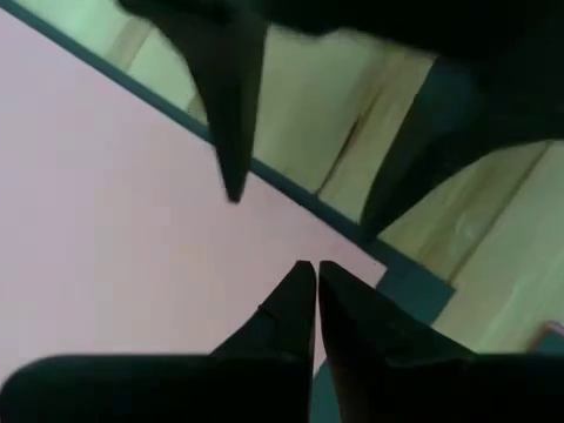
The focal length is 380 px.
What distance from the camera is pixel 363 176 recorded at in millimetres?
167

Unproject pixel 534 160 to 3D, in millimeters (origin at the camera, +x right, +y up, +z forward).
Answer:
(101, 20, 150)

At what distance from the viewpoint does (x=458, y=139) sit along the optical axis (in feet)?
0.34

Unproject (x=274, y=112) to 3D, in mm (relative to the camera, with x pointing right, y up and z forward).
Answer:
(-4, 47, 181)

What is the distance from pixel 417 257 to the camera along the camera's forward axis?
15.9 centimetres

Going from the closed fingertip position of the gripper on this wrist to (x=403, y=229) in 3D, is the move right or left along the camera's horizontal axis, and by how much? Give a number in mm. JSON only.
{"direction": "right", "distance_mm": 41}

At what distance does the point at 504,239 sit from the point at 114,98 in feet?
0.66

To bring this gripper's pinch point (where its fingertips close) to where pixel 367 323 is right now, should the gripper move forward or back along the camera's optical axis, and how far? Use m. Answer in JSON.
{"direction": "back", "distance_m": 0.041}

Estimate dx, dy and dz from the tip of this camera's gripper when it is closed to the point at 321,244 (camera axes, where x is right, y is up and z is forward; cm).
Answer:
(0.7, 0.5, 6.1)

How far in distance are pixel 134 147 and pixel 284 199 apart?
0.09m

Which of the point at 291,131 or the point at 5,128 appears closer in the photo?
the point at 291,131

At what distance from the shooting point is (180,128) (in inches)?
7.59

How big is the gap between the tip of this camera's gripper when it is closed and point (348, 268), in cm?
5.9

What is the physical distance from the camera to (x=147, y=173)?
7.69 inches

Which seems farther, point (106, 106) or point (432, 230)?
point (106, 106)

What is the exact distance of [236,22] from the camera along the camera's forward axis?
9.1cm

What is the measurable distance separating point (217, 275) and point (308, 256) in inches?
1.76

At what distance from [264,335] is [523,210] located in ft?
0.44

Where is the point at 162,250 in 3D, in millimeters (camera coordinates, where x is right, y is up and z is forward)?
(-59, -20, 190)

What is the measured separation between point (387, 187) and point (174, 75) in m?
0.13

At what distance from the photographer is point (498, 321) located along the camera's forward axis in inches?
5.86

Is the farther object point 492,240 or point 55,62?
point 55,62

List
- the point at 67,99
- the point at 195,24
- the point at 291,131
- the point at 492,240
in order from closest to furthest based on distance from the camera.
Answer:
the point at 195,24
the point at 492,240
the point at 291,131
the point at 67,99

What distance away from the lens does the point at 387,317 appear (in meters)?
0.07

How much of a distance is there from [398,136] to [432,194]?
0.04 meters

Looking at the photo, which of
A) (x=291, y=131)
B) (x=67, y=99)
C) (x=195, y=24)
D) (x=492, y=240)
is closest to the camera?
(x=195, y=24)

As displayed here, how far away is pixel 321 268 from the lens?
0.329 feet
